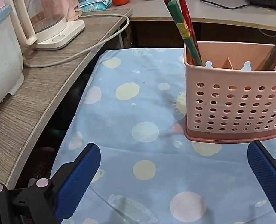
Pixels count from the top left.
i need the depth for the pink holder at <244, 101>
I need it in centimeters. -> Roughly 20 centimeters.
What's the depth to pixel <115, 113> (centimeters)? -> It's about 36 centimeters away.
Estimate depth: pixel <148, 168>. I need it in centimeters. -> That's 28 centimeters.
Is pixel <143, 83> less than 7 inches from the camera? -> Nope.
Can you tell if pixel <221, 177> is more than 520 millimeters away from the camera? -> Nope.
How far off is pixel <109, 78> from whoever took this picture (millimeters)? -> Roughly 433 millimeters.
